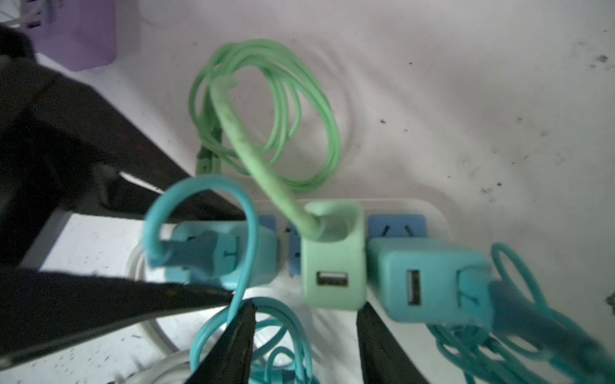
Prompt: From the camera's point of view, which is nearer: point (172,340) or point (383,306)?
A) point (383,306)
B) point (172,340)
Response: A

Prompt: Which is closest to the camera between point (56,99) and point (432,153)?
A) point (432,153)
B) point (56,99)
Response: B

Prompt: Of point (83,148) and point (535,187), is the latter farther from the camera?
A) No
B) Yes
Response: B

